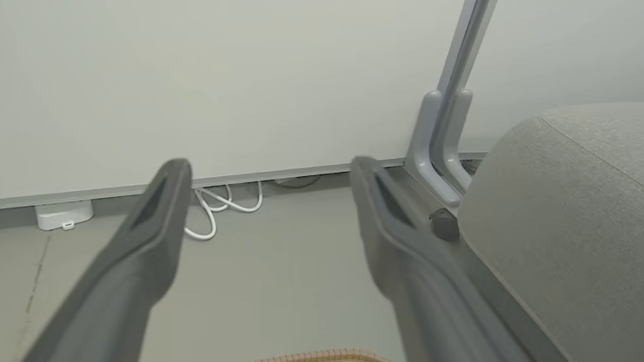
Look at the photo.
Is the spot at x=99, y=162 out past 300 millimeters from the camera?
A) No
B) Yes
B
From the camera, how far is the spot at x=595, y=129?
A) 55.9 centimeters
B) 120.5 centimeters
A
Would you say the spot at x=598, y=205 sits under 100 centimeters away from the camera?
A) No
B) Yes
B
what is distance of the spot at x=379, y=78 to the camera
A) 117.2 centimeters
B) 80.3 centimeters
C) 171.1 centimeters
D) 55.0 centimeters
B
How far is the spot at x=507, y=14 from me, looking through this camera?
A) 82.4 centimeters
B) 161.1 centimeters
A
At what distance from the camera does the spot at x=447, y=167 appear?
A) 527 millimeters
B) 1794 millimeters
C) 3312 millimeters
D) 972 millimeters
D
